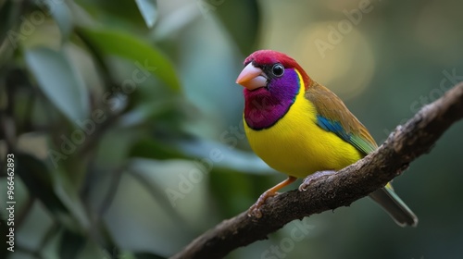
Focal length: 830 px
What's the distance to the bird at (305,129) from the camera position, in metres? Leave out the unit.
0.416
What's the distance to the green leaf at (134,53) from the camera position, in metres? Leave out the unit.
0.521
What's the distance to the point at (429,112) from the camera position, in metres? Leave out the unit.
0.322
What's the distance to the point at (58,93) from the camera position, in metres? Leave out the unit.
0.475
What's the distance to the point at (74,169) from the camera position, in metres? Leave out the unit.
0.531
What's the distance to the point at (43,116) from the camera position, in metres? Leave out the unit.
0.540
